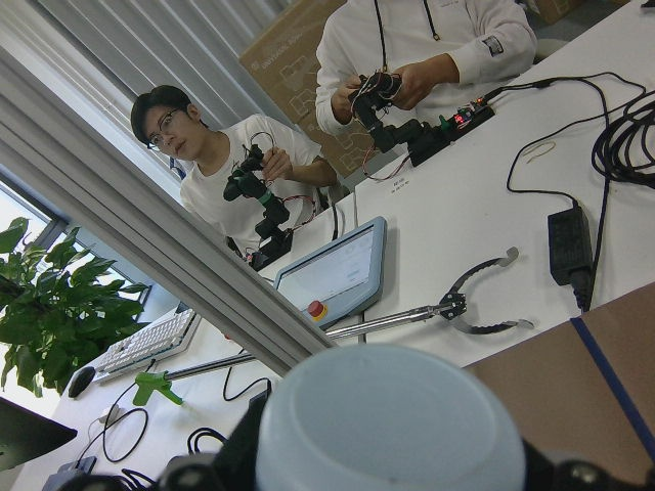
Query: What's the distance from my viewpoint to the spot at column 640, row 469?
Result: 0.366m.
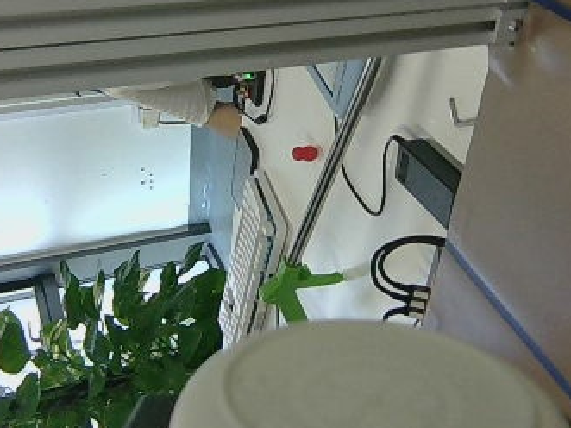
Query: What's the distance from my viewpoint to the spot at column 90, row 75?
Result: 0.447m.
